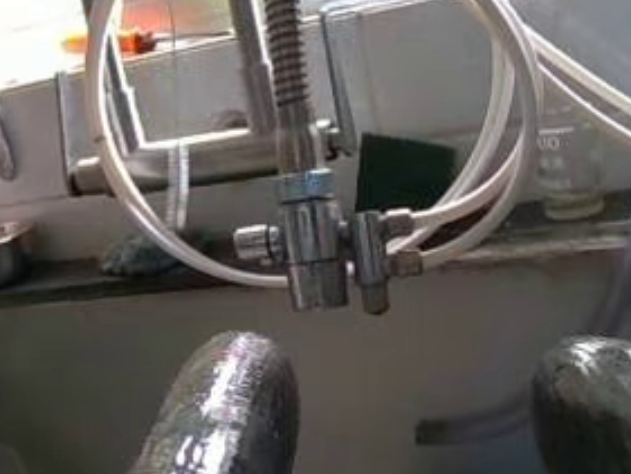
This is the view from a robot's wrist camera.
Question: How far from the camera would you say the spot at (194, 16) is?
A: 15 inches
B: 23 inches
Answer: B

Question: Can you measure the spot at (97, 369) to the spot at (400, 28)?
A: 7 inches
B: 12 inches
C: 20 inches
Answer: B

Question: Give an estimate of the distance between the spot at (39, 434) and the spot at (194, 16).
A: 17 inches
B: 24 inches
C: 12 inches
Answer: C

Question: Looking at this photo, would you say the spot at (142, 277) is nearer to the camera than the spot at (311, 284)?
A: Yes
B: No
Answer: B

Question: the depth at the spot at (41, 14)?
A: 56 inches
B: 26 inches
Answer: B

Question: In this photo, does the spot at (39, 434) lie less than 20 inches from the point the shot was taken from?
A: Yes
B: No
Answer: B

Question: What depth would a depth sensor at the camera report for the spot at (400, 28)?
A: 20 inches
B: 58 inches
C: 98 inches
D: 34 inches
Answer: A

